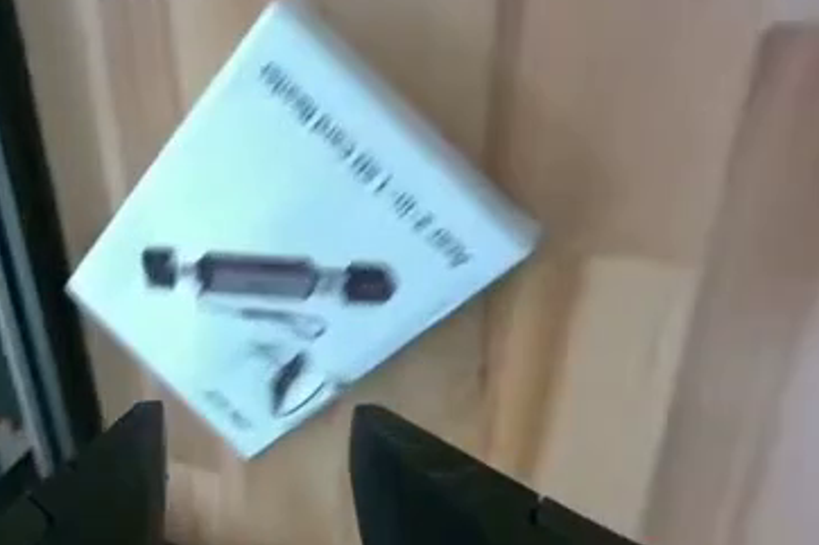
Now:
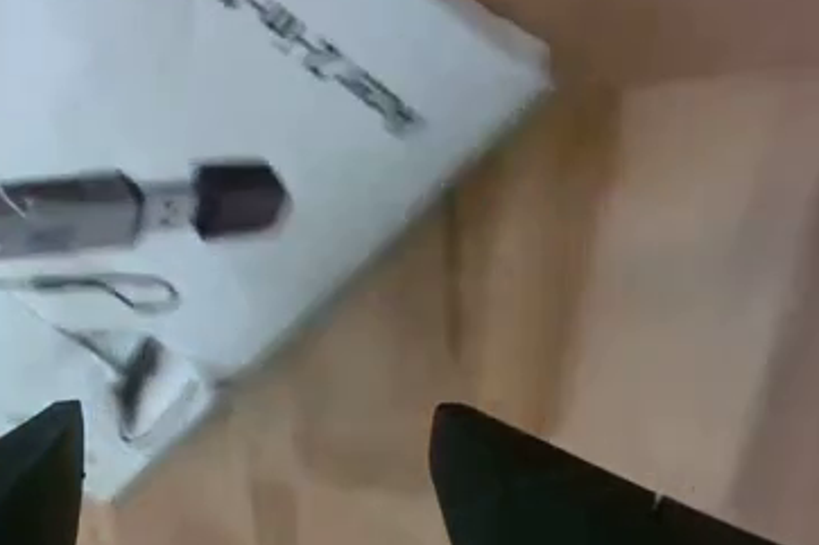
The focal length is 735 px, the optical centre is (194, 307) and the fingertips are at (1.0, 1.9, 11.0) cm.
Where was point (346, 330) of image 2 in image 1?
[418, 364]
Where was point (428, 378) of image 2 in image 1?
[465, 401]
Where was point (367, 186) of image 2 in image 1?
[437, 288]
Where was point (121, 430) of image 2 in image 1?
[271, 408]
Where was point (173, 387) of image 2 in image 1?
[310, 385]
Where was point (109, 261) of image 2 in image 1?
[290, 305]
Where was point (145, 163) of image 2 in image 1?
[325, 257]
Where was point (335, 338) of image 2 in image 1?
[411, 368]
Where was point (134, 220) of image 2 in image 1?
[311, 285]
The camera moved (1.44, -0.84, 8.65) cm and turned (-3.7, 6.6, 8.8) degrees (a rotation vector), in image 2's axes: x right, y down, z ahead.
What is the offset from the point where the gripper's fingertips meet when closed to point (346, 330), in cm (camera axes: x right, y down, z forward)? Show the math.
In image 1: (418, 364)
Lens distortion: small
Without the rotation = (418, 364) rotated by (3.7, -6.6, -8.8) degrees = (331, 288)
Parallax in y = 288 - 330 = -42 px
Pixels from centre = 288 - 307 = -19 px
Depth = (focal length * move down - pixels from centre * move ahead) / parallax = (735 * (-0.84) - (-19) * 8.65) / (-42) = (-617.4 - (-164.35)) / (-42) = -453.05 / (-42) = 10.8 cm
Right of the camera = (x - centre x) * depth / focal length = (346 - 194) * 10.8 / 735 = 2.2 cm
Down from the camera = (y - centre y) * depth / focal length = (330 - 307) * 10.8 / 735 = 0.3 cm
Offset = (right, down, depth) - fingertips = (2.2, 0.3, 10.8) - (1.0, 1.9, 11.0) = (1.2, -1.6, -0.2) cm
Between the fingers? maybe
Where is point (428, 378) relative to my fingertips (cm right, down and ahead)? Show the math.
In image 1: (465, 401)
Lens distortion: small
Without the rotation = (465, 401) rotated by (3.7, -6.6, -8.8) degrees = (379, 316)
Parallax in y = 316 - 378 = -62 px
Pixels from centre = 316 - 307 = 9 px
Depth = (focal length * move down - pixels from centre * move ahead) / parallax = (735 * (-0.84) - 9 * 8.65) / (-62) = (-617.4 - 77.85) / (-62) = -695.25 / (-62) = 11.2 cm
Right of the camera = (x - centre x) * depth / focal length = (428 - 194) * 11.2 / 735 = 3.6 cm
Down from the camera = (y - centre y) * depth / focal length = (378 - 307) * 11.2 / 735 = 1.1 cm
Offset = (right, down, depth) - fingertips = (3.6, 1.1, 11.2) - (1.0, 1.9, 11.0) = (2.6, -0.8, 0.2) cm
Between the fingers? maybe
